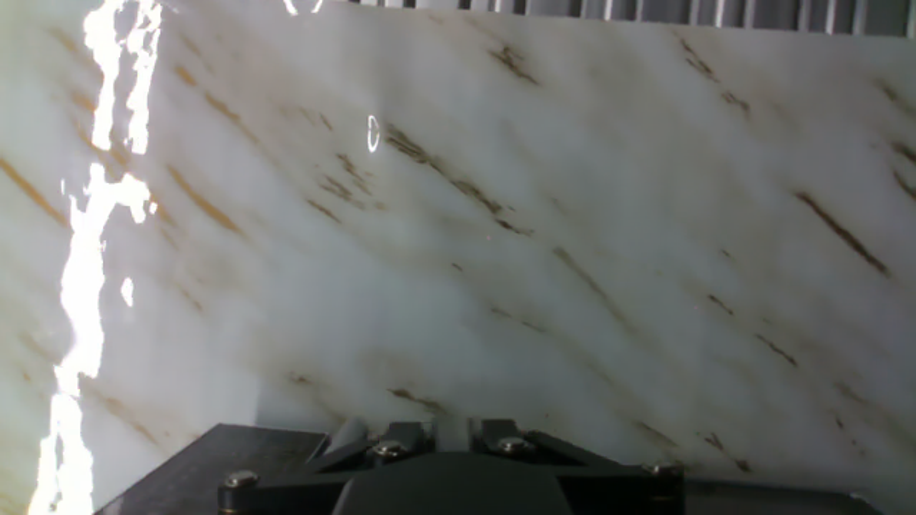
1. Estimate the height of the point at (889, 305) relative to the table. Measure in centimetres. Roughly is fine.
About 0 cm.
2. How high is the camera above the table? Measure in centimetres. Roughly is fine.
About 47 cm.
